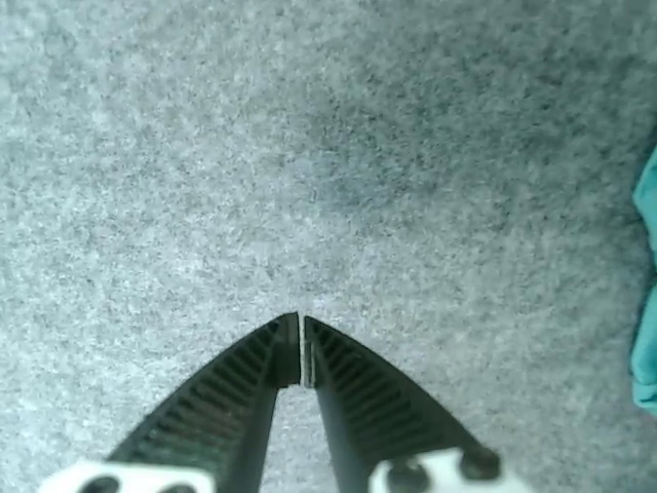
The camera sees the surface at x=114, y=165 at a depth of 156 mm.
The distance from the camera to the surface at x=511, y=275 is 167 mm.
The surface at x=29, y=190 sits 159 mm from the camera.
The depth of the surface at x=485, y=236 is 162 mm.
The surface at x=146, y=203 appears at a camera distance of 160 mm.
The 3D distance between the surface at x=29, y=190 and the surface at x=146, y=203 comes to 40 mm.
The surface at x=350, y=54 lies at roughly 142 mm from the camera.
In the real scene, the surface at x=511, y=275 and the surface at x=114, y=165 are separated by 143 mm, point to point.
